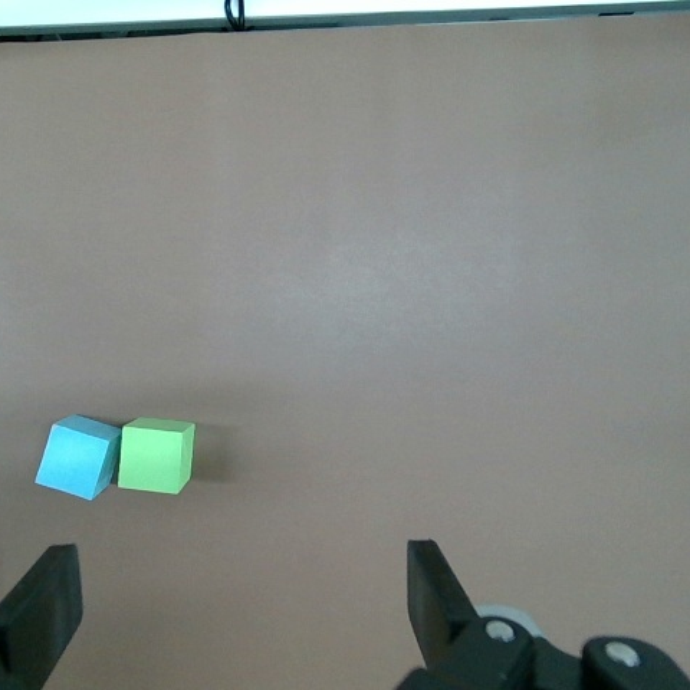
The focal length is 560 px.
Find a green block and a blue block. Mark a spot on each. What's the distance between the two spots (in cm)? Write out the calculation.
Green block: at (155, 452), depth ≈ 53.5 cm
Blue block: at (82, 446), depth ≈ 53.8 cm
Difference across the image ≈ 7.2 cm
Depth difference = 53.8 - 53.5 = 0.3 cm
Straight-line distance = √(difference across the image² + depth difference²) = √(7.2² + 0.3²) = 7.2 cm
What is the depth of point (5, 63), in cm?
58.9
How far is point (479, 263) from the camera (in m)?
0.591
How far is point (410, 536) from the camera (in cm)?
59.9
